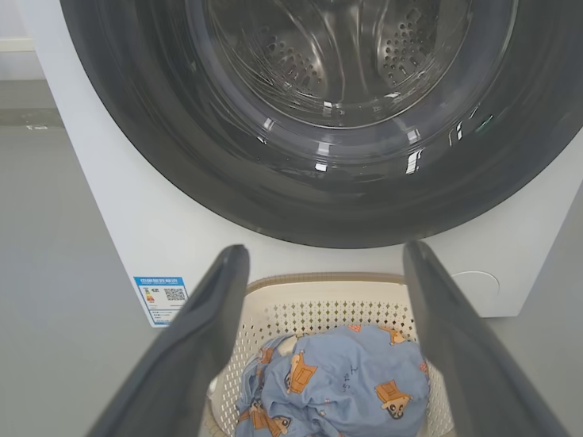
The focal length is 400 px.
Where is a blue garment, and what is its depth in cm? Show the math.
Position in the image: (335, 388)
Endpoints: (241, 387), (427, 387)
Size in pixels = 427 - 241 = 186 px
True size ≈ 23.1 cm
Depth = focal length · true size / size in pixels = 400 · 23.1 / 186 = 49.7 cm
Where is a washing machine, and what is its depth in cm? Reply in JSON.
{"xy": [335, 72], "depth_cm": 43.1}
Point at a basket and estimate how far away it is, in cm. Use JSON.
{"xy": [296, 302], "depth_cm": 53.8}
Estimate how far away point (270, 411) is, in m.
0.45
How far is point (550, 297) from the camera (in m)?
0.67
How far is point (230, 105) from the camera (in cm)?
39.7
